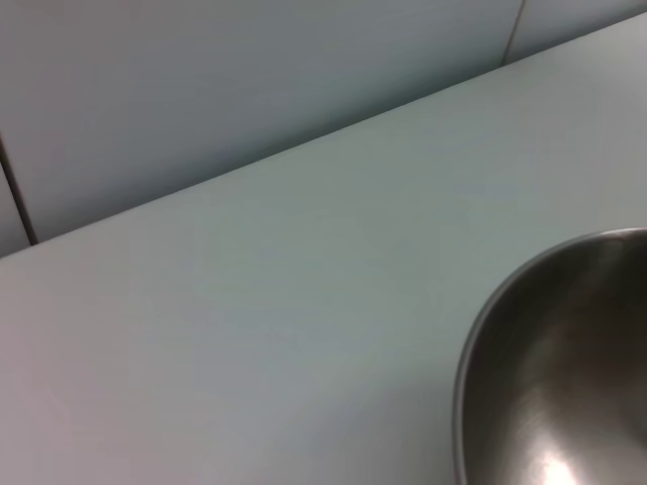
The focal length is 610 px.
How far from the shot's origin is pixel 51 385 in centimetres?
27.8

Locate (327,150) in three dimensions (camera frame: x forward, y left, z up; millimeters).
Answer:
(402, -7, 62)

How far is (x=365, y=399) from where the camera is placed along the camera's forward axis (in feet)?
0.94

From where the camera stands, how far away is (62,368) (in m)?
0.28

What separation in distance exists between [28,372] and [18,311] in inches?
1.43

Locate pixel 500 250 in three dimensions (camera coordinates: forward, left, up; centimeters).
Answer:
(35.5, -10.6, -0.3)

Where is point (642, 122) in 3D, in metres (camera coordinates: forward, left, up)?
(0.451, -0.236, 0.089)

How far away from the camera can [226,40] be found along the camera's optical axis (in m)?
0.34

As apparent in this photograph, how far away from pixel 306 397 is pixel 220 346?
0.161ft

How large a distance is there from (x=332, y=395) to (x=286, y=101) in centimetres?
19.4

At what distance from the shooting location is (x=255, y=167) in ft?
1.27

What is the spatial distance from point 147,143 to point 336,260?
12.5 centimetres

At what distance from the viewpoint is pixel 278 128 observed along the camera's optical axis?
0.40 m

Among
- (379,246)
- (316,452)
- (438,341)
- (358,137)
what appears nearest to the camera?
(316,452)

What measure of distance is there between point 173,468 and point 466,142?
0.920ft

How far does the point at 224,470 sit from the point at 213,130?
199 mm

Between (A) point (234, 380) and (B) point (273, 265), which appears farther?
(B) point (273, 265)

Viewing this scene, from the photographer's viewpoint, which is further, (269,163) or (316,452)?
(269,163)

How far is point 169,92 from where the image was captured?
0.34 m

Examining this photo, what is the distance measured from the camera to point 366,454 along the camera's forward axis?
0.27m

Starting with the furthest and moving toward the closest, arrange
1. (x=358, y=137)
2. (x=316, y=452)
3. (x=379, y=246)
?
(x=358, y=137)
(x=379, y=246)
(x=316, y=452)

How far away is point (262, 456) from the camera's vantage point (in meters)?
0.26

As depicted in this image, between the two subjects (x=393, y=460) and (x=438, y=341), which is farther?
(x=438, y=341)
